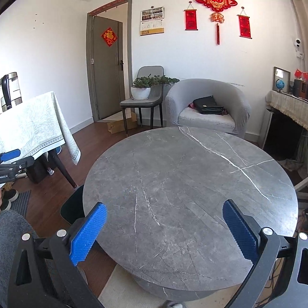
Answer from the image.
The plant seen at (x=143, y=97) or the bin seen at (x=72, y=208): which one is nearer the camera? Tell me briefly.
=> The bin sits closer.
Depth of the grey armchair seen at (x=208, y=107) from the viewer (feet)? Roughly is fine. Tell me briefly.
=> 4 ft, roughly.
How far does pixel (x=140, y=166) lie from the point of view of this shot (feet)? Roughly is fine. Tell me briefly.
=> Approximately 1 ft.
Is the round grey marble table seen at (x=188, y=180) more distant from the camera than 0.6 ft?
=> Yes
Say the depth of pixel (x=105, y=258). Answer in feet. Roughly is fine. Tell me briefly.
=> Pixel (x=105, y=258) sits about 2 ft away.
